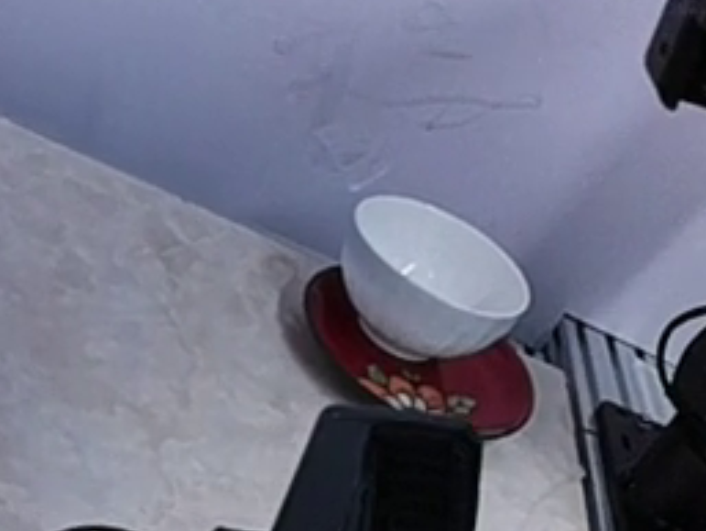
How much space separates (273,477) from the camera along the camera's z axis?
469mm

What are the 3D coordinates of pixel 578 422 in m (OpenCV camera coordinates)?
(0.154, 0.107, 0.647)

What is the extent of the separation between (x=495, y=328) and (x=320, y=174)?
0.225 metres

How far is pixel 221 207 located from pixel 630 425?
1.139 feet

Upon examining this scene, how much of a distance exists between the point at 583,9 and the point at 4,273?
0.425m

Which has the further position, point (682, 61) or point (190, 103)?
point (190, 103)

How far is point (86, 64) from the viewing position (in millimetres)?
700

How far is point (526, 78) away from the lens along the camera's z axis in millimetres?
682

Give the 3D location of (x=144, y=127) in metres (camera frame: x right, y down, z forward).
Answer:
(-0.158, -0.104, 0.720)

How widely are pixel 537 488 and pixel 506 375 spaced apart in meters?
0.087

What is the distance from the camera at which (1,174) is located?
0.581 m

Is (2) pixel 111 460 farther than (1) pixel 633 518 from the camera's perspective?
No

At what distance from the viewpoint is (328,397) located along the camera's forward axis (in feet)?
1.781

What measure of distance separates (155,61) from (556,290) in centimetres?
35.6

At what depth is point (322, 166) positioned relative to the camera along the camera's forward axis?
726mm

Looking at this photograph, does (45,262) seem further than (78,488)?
Yes

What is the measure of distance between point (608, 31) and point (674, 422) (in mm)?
279

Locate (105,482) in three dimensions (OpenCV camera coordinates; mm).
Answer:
(-109, 97, 415)

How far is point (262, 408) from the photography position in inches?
20.00

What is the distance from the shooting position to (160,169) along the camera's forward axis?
0.735 meters

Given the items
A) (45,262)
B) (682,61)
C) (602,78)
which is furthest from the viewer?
(602,78)

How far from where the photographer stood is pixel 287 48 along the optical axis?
684 millimetres

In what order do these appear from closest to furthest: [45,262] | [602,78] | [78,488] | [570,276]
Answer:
[78,488] < [45,262] < [602,78] < [570,276]
